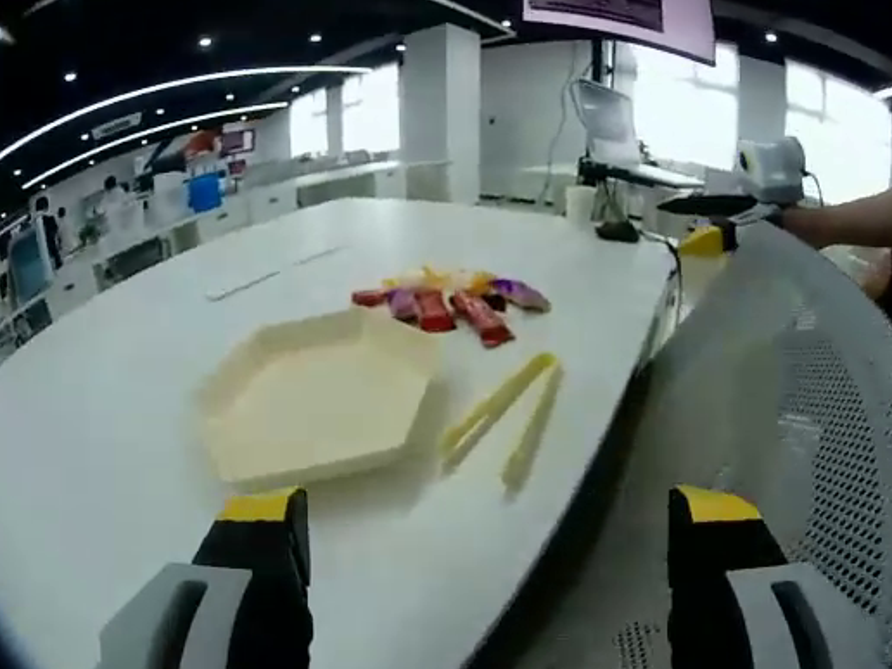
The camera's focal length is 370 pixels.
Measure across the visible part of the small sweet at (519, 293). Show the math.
Actual span ≈ 7.5 cm
Edge pixels: (496, 279), (548, 311)
Span in pixels = √((548 - 496)² + (311 - 279)²) = 61 px
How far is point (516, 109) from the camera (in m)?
4.275
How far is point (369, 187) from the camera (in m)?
2.854
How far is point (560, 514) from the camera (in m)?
0.191
